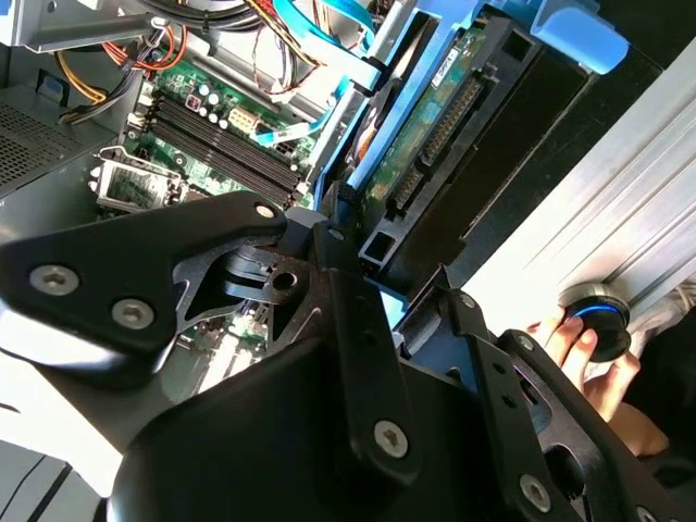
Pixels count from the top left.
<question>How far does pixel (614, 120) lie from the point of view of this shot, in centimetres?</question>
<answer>Approx. 17.9 cm</answer>
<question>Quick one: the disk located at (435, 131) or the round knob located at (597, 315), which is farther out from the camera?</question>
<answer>The round knob</answer>
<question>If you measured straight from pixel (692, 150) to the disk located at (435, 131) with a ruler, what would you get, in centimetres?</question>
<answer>Approx. 35.3 cm</answer>
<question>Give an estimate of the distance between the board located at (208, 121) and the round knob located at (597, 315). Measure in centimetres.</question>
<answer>Approx. 39.1 cm</answer>
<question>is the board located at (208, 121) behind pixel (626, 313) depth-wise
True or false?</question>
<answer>False</answer>
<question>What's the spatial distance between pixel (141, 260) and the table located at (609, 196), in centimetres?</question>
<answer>Approx. 40.7 cm</answer>
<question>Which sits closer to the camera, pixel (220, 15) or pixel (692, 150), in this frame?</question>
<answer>Pixel (220, 15)</answer>
